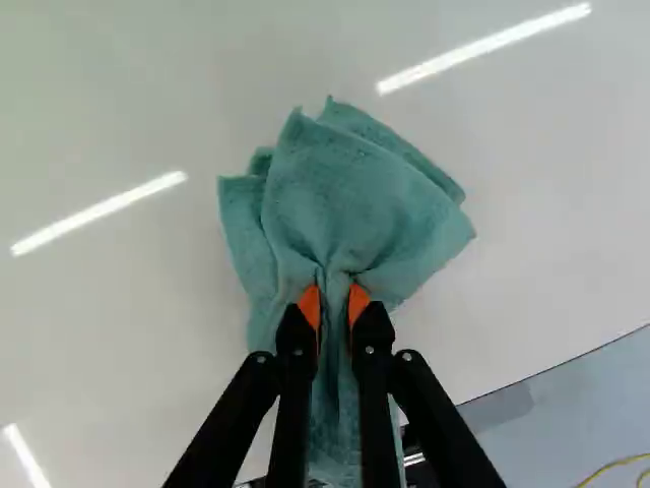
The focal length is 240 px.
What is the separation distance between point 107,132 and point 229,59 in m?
0.118

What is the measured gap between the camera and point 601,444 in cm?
104.1

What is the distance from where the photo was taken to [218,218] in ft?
0.668

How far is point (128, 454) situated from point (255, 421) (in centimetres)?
23.8

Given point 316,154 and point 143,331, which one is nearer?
point 316,154

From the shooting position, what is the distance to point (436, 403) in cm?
9.9

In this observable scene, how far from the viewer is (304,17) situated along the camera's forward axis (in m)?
0.185

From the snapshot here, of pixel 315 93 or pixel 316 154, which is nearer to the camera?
pixel 316 154

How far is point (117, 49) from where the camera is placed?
0.621 feet

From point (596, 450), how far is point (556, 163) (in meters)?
1.639

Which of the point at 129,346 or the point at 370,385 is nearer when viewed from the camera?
the point at 370,385

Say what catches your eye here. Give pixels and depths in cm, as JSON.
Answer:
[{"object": "green towel", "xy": [350, 203], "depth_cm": 16.5}]

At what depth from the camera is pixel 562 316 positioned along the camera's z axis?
0.691 feet

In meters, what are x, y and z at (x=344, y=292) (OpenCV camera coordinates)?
(0.007, 0.025, 0.155)

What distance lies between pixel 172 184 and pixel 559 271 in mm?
338

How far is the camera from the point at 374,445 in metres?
0.086

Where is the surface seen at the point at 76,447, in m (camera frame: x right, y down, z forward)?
(-0.260, 0.197, 0.233)

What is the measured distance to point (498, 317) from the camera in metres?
0.211
